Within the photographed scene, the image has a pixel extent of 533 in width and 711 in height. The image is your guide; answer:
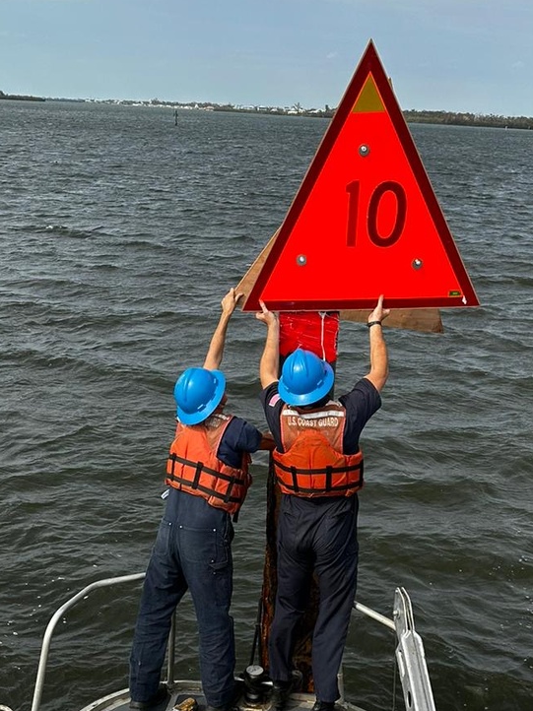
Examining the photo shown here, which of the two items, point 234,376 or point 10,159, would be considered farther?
point 10,159

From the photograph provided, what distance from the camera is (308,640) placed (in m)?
5.49

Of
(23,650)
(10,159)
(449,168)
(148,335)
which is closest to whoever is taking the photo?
(23,650)

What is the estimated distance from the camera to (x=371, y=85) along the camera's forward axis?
14.7 feet

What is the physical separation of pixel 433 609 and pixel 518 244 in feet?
85.4

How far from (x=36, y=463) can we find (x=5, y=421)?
1.67 metres

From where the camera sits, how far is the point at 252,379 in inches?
655

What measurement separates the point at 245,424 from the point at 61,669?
500cm

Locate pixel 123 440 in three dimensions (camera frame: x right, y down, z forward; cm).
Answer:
(-232, 140, 1349)

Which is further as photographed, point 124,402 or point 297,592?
point 124,402

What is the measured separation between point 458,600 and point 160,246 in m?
21.8

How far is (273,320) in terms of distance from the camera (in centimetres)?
477

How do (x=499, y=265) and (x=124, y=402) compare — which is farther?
(x=499, y=265)

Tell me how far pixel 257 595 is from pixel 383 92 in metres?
6.61

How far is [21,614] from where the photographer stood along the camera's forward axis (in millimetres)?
9006

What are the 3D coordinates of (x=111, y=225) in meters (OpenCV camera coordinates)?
(-6.07, -5.04, 33.79)

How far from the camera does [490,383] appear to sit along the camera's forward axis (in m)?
16.8

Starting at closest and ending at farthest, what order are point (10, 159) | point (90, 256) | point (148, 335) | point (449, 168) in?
point (148, 335) < point (90, 256) < point (10, 159) < point (449, 168)

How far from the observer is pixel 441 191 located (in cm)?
5227

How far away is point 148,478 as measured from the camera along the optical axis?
1231 centimetres

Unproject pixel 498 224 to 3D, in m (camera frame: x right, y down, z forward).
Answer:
(10.74, -6.00, 39.34)

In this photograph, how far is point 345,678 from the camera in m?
8.17

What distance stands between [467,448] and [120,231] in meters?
21.3
